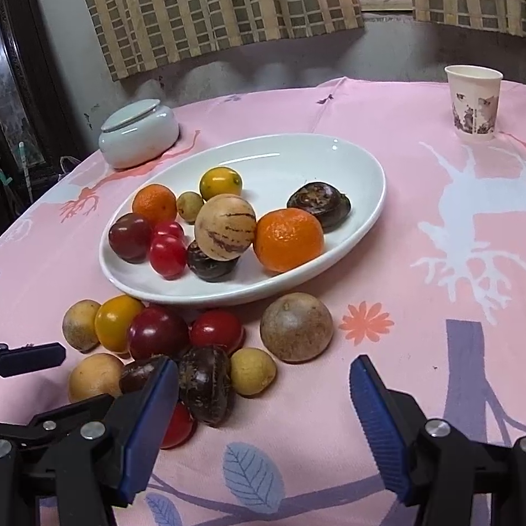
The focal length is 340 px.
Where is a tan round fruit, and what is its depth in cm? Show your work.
Location: (226, 221)
Edge pixels: (225, 194), (225, 260)
Size in the image = 260 - 194 = 66 px
Actual size ≈ 4.1 cm
Distance from the camera = focal length * actual size / size in the image = 340 * 4.1 / 66 = 21.1 cm
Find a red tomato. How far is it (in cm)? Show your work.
Location: (219, 328)
Edge pixels: (192, 325), (244, 335)
Size in the image = sqrt((244 - 192)^2 + (335 - 325)^2) = 53 px
Actual size ≈ 3.2 cm
Distance from the camera = focal length * actual size / size in the image = 340 * 3.2 / 53 = 20.5 cm
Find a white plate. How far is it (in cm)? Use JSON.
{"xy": [275, 166], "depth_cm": 35.2}
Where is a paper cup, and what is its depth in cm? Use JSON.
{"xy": [474, 86], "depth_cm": 27.6}
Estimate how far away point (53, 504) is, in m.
0.145
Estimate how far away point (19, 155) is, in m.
1.293
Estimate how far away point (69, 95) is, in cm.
123.3
